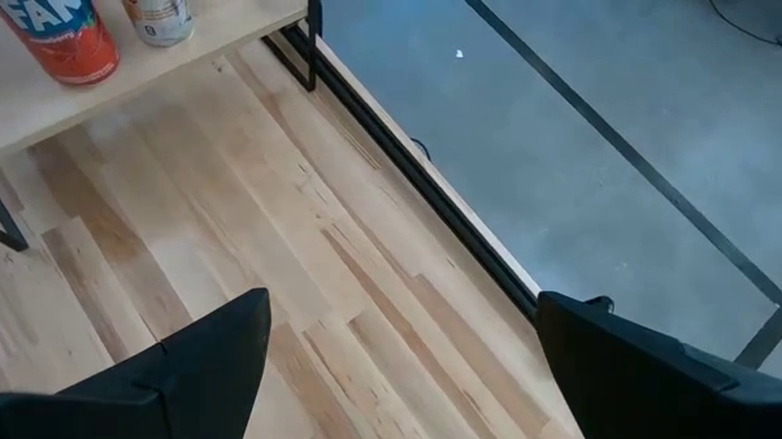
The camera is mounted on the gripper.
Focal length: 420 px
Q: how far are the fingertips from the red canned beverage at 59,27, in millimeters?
The gap is 386 millimeters.
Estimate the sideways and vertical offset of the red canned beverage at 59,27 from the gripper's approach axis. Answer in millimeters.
Move 261 millimeters to the left and 92 millimeters up.
